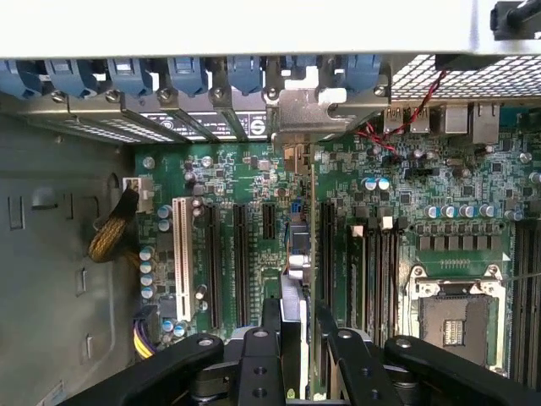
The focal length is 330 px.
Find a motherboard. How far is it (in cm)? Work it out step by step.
Location: (418, 232)
Edge pixels: (139, 242), (527, 242)
Size in pixels = 527 - 139 = 388 px
True size ~ 28.0 cm
Distance from the camera = focal length * true size / size in pixels = 330 * 28.0 / 388 = 23.8 cm
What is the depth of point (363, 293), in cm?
24.1
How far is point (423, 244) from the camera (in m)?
0.23
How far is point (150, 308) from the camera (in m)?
0.23
